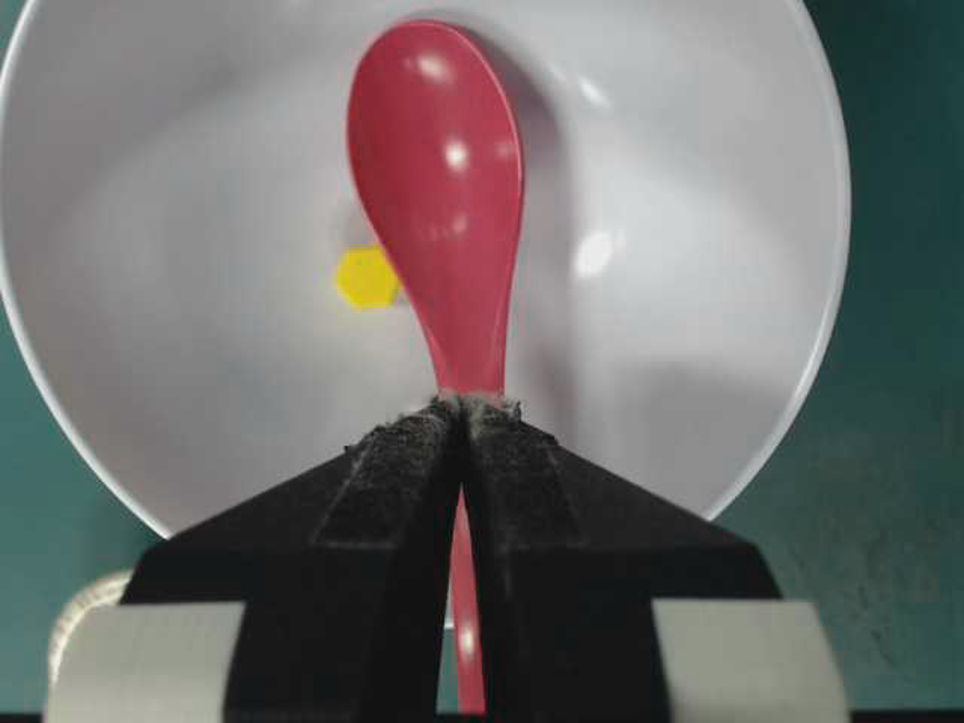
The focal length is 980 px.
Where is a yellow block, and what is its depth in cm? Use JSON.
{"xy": [365, 277], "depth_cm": 21.5}
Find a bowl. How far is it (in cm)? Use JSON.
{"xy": [708, 302], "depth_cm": 19.3}
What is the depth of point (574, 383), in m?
0.210
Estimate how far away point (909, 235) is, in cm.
22.2
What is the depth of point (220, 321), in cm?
20.6
